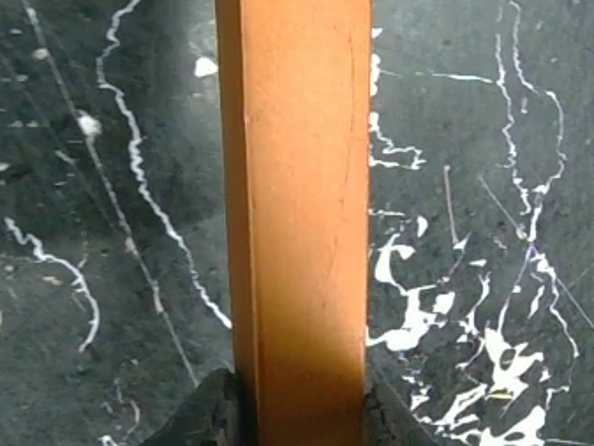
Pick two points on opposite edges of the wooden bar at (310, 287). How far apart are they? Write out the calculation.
Physical size: about 2.2 cm
Edges: (231, 287), (365, 287)
Apparent size = 365 - 231 = 134 px
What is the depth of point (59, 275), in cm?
17.3
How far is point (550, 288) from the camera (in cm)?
24.1
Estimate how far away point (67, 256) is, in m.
0.171
